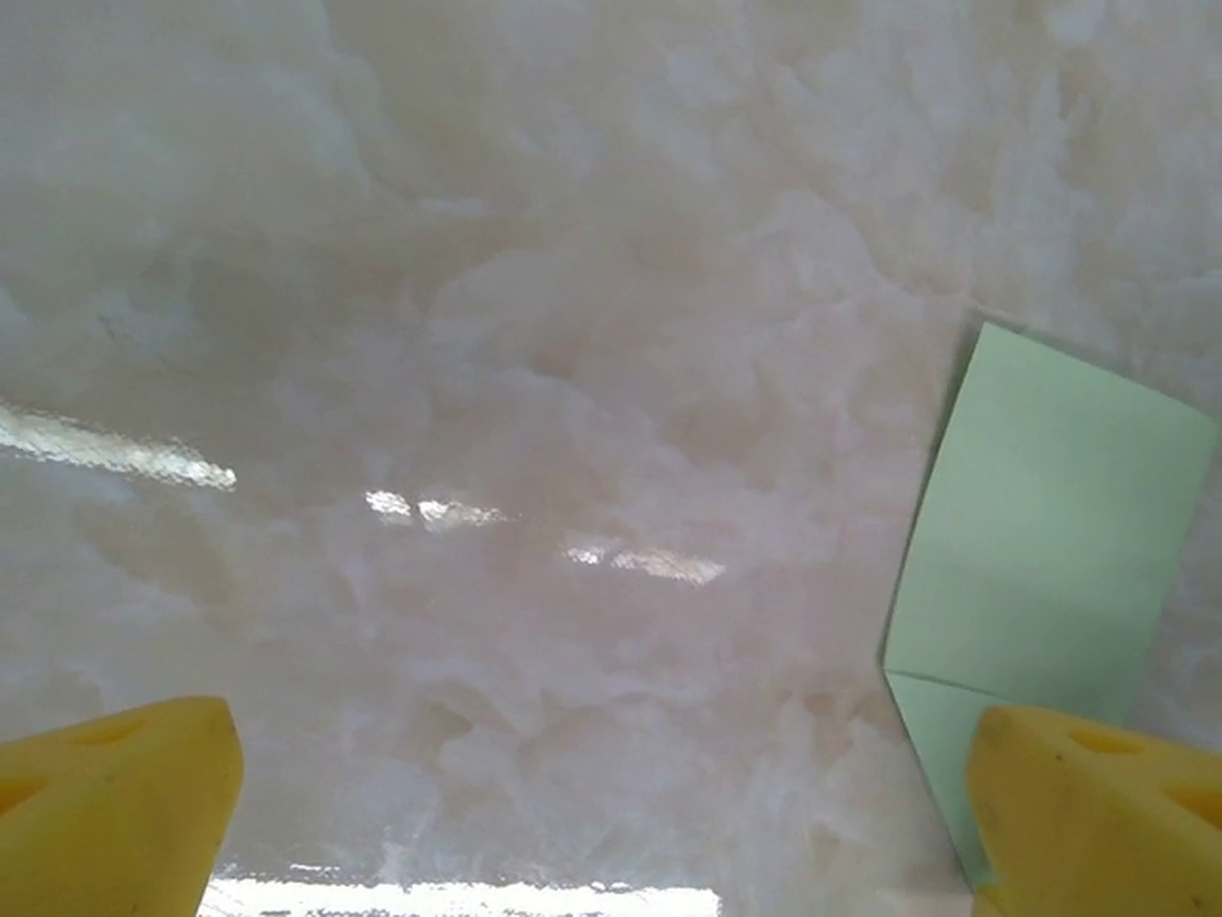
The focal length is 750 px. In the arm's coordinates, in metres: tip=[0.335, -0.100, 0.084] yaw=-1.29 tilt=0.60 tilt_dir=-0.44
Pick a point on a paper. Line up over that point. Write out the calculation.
Paper: at (1066, 478)
Going straight down, the gripper lands at: (464, 620)
Gap right in the image ~ 0.178 m
Gap up in the image ~ 0.029 m
Image right, in the arm's axes = (cos(yaw), sin(yaw)) = (cos(-1.29), sin(-1.29)) = (0.277, -0.961)
Image up, in the arm's axes = (-sin(yaw), cos(yaw)) = (0.961, 0.277)
Move = gap right * image right + gap up * image up = 0.178 * (0.277, -0.961) + 0.029 * (0.961, 0.277) = (0.077, -0.163) m
New position = tip + move = (0.335, -0.100) + (0.077, -0.163) = (0.412, -0.263) m
Distance to move = sqrt(0.077**2 + (-0.163)**2) = 0.180 m
Lined up to begin with (within 0.02 m)? 0.180 >= 0.02, so no
